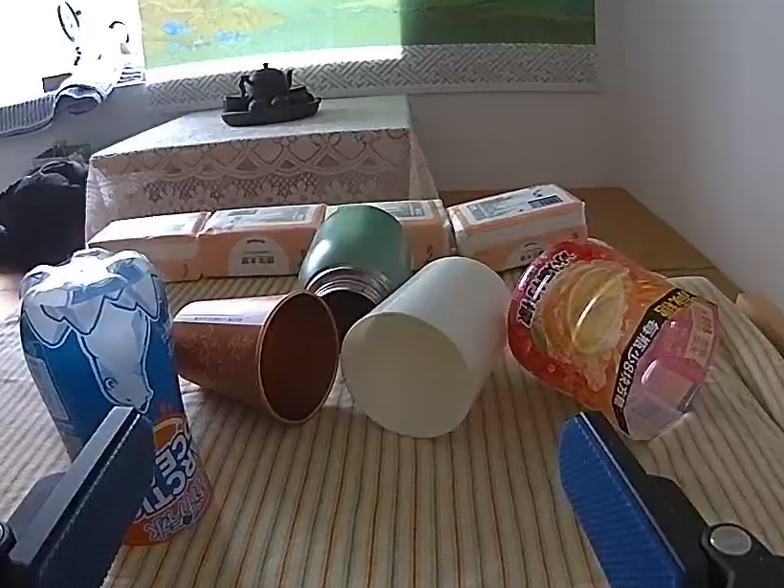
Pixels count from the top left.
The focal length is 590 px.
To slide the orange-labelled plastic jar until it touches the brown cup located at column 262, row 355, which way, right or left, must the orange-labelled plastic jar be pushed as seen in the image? left
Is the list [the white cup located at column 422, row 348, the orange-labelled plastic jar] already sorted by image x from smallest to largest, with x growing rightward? yes
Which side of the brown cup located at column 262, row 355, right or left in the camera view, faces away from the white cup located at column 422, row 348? left
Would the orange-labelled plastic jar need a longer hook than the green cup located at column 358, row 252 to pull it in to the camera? no
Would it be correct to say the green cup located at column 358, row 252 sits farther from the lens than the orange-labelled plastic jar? yes
